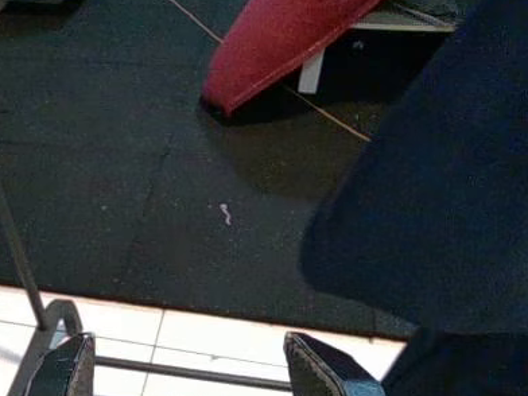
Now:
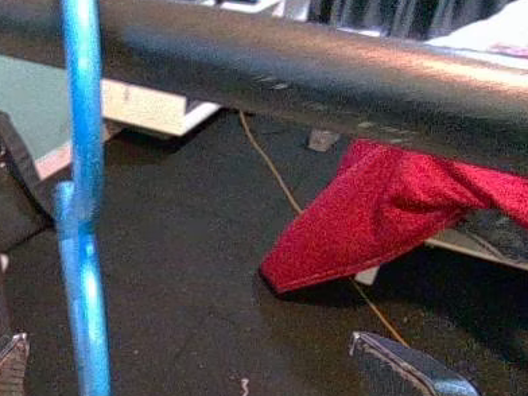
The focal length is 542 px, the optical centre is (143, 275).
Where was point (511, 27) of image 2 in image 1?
out of view
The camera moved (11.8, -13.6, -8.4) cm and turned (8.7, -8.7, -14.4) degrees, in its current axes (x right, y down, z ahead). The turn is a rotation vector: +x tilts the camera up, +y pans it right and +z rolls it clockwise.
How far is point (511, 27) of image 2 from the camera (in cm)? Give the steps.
In image 1: out of view, so can't triangulate
Depth ~ 136.1 cm
